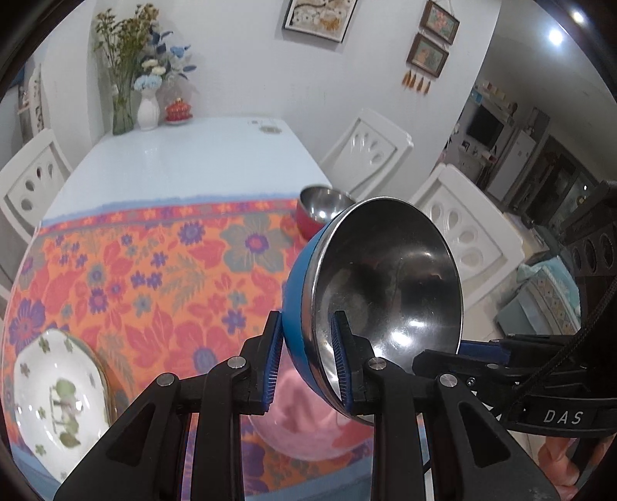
Which is farther away in this picture, the desk at (x=185, y=162) or point (x=253, y=320)?
Answer: the desk at (x=185, y=162)
If I'm looking through this camera, how far away is point (x=497, y=294)?
Answer: about 168.4 centimetres
How far back from the lens is point (x=334, y=199)?
Answer: about 43.8 centimetres
How far does the camera sit from point (x=492, y=333)?
Answer: about 135.0 centimetres
Depth to point (x=124, y=242), please.
Answer: about 31.6 centimetres
